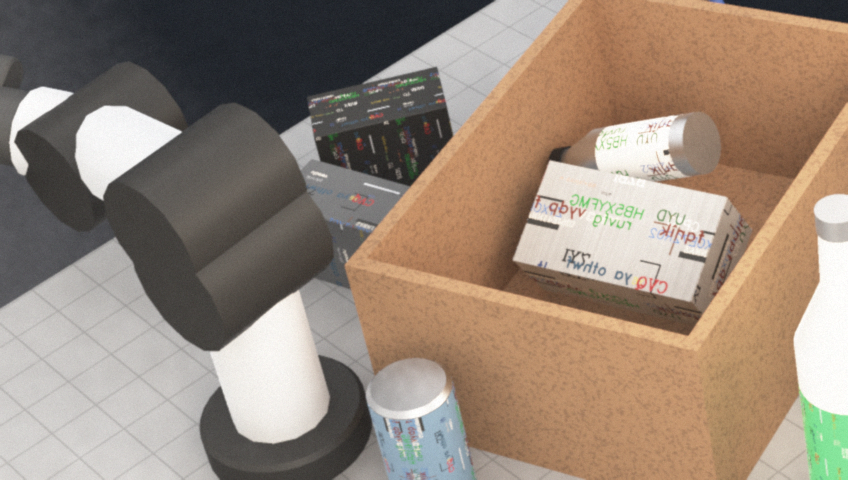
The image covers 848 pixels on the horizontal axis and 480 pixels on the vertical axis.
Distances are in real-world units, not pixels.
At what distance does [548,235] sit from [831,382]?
39.5 cm

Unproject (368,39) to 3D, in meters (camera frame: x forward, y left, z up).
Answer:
(3.802, 0.091, 0.330)

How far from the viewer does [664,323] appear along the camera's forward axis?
6.262 feet

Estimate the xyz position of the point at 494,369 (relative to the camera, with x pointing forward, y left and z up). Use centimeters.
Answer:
(176.2, -5.4, -9.9)

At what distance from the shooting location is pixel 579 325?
167.7 centimetres

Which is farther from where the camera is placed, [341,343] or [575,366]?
[341,343]

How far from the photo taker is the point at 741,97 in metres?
1.99

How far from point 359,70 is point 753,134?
1.78m

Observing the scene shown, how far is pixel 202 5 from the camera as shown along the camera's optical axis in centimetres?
398.1

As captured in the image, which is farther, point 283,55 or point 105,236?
point 283,55

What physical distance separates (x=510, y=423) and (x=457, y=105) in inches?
19.50

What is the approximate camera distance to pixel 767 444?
1.78 m

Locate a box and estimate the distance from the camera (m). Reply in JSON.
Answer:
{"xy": [383, 125], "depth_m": 2.069}

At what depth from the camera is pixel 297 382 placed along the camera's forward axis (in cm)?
181.1

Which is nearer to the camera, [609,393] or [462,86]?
[609,393]

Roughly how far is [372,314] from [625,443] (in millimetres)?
223

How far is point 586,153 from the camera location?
76.45 inches

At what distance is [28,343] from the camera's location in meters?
2.05
